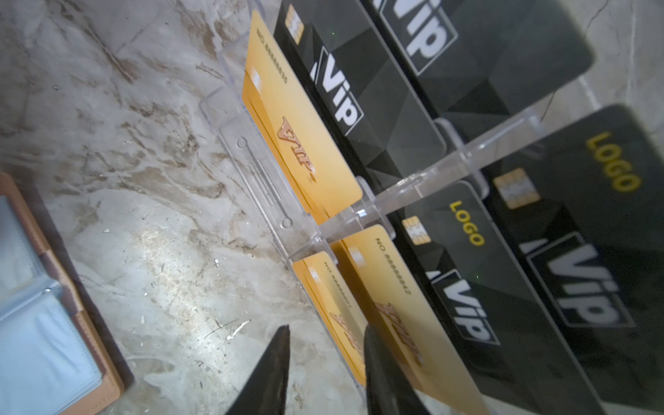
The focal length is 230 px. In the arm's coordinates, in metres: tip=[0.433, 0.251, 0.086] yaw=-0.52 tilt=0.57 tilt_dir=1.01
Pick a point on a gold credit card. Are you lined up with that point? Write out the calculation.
Gold credit card: at (316, 170)
Going straight down, the gripper lands at: (326, 307)
Offset right in the image ~ -0.006 m
Offset up in the image ~ 0.067 m
Image right, in the arm's axes = (cos(yaw), sin(yaw)) = (cos(-0.52), sin(-0.52)) = (0.868, -0.497)
Image up, in the arm's axes = (-sin(yaw), cos(yaw)) = (0.497, 0.868)
Move = offset right * image right + offset up * image up = -0.006 * (0.868, -0.497) + 0.067 * (0.497, 0.868) = (0.028, 0.061) m
New position = tip + move = (0.433, 0.251) + (0.028, 0.061) = (0.461, 0.312) m
Length of the move = sqrt(0.028**2 + 0.061**2) = 0.067 m
Lined up (within 0.02 m)? 0.067 >= 0.02, so no
